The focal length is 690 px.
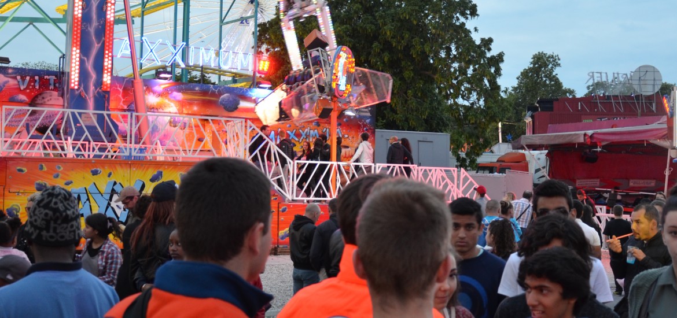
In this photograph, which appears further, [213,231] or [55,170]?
[55,170]

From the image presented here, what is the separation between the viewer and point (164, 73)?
22734mm

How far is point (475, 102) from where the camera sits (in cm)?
2692

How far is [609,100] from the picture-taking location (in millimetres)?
36625

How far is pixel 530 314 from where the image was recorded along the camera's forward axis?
3447 mm

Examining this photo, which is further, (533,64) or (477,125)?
(533,64)

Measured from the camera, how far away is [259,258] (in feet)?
6.94

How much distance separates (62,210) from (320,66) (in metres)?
12.6

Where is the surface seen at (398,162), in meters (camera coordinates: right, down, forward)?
(1.49, 0.08, 16.95)

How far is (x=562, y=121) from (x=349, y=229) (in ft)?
120

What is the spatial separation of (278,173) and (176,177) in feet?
9.94

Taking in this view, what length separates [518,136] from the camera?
174ft

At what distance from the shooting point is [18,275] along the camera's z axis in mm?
3928

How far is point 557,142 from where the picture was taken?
70.5 ft

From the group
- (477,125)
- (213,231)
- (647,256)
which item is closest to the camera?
(213,231)

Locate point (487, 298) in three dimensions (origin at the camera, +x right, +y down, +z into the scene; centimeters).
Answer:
(88, 82, 407)

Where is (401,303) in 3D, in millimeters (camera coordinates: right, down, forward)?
(166, 381, 1814)

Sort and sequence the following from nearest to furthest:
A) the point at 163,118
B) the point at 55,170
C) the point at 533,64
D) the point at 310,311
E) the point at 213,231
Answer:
the point at 213,231, the point at 310,311, the point at 55,170, the point at 163,118, the point at 533,64

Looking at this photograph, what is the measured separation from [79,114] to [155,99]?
4.93 meters

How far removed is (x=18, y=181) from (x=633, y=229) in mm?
10777

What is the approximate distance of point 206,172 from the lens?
2094mm

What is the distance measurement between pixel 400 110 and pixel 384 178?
2407 cm

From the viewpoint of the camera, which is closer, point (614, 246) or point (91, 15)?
point (614, 246)
